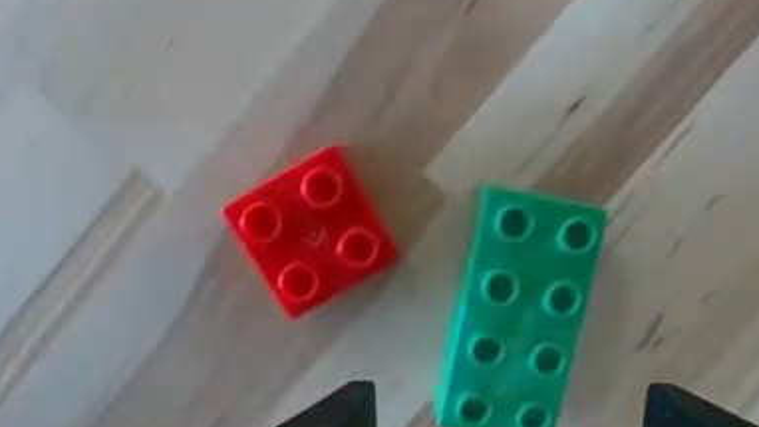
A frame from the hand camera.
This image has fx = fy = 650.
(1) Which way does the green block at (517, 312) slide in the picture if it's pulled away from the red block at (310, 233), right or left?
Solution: Right.
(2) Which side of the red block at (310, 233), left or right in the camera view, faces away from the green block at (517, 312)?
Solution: Left.
